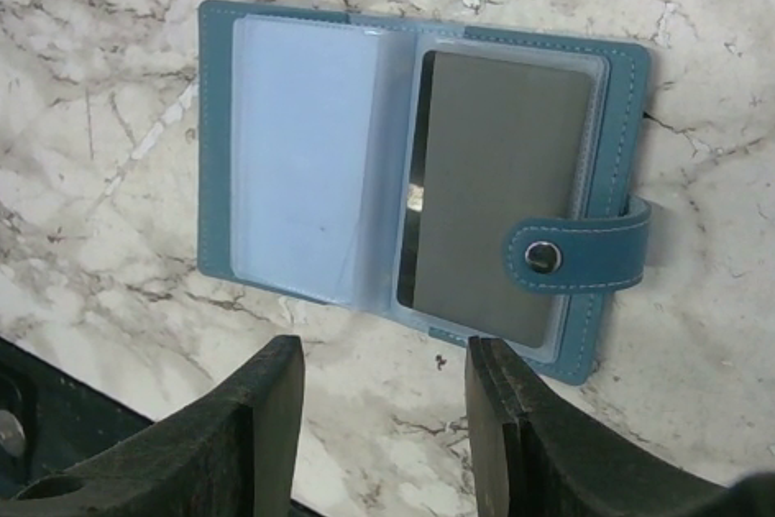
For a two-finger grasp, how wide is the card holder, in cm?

10.0 cm.

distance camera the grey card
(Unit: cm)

21.1 cm.

